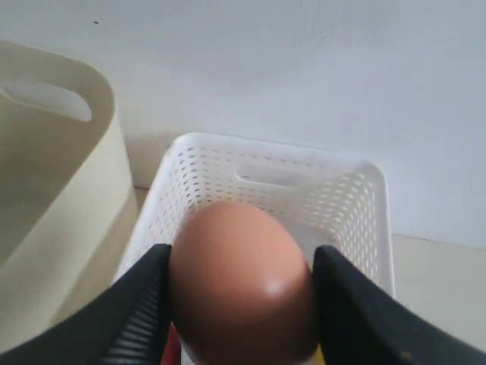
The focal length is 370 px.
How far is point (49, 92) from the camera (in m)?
0.254
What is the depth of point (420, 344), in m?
0.067
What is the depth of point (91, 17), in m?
0.207
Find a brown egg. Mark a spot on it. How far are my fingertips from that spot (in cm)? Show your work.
Where the fingertips would meet: at (246, 273), depth ≈ 12.0 cm
Brown egg: at (241, 292), depth ≈ 9.4 cm
Ahead = object depth − fingertip depth = 9.4 − 12.0 = -2.6 cm
Right of the fingertips ≈ -0.1 cm
Down from the fingertips ≈ -0.3 cm
Distance = √(ahead² + right² + down²) = √((-2.6)² + (-0.1)² + (-0.3)²) = 2.6 cm
